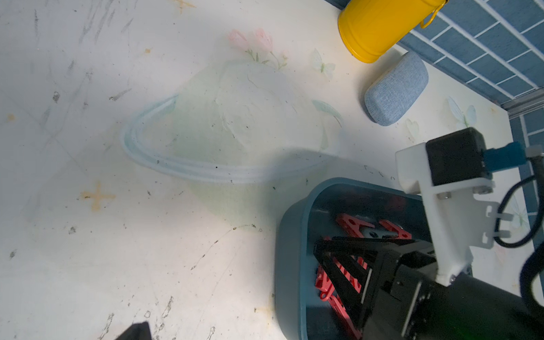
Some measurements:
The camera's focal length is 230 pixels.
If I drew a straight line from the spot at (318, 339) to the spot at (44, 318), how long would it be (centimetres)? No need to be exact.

24 centimetres

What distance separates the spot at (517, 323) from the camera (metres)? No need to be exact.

0.12 metres

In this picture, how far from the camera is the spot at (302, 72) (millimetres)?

330 millimetres

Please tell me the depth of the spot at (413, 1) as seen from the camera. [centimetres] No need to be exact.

31 centimetres

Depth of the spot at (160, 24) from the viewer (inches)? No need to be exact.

10 inches

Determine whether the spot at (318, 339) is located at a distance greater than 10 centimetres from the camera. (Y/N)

Y

